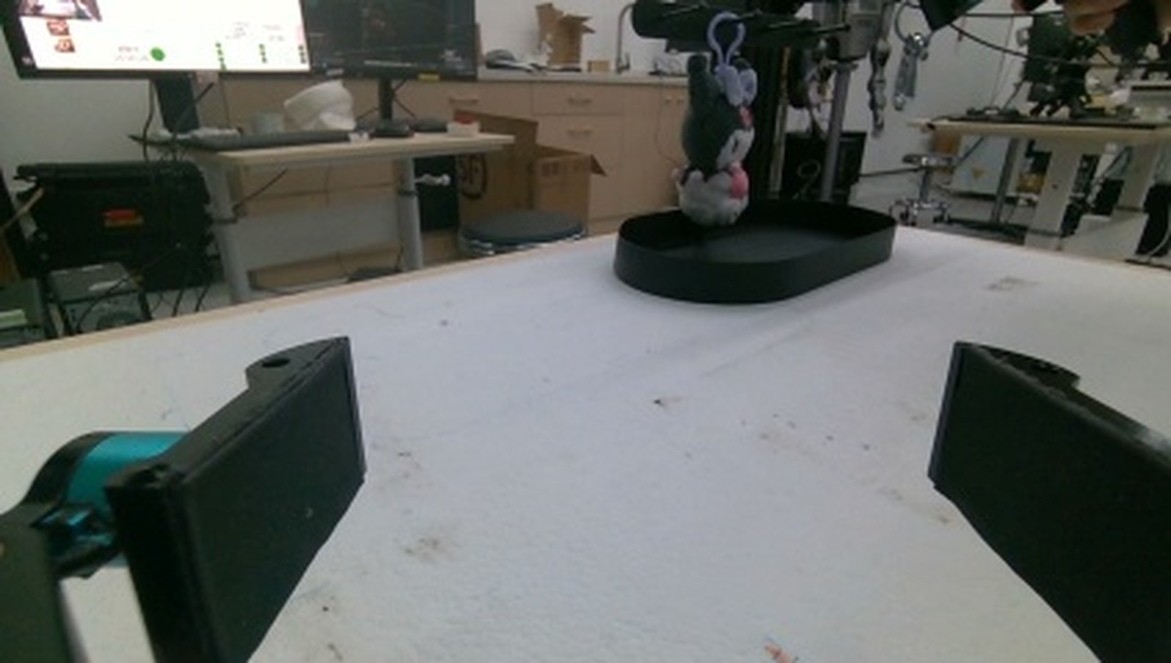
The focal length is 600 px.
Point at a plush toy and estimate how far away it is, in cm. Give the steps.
Pixel: (722, 87)
Edge pixels: (685, 117), (751, 123)
Size in the image = sqrt((751 - 685)^2 + (123 - 117)^2) = 66 px
Actual size: about 5.4 cm
Distance from the camera = focal length * actual size / size in the image = 600 * 5.4 / 66 = 49.1 cm
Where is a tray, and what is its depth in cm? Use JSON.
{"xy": [678, 272], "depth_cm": 40.8}
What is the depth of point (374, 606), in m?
0.168
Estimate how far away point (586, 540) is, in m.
0.195
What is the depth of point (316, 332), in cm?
35.7
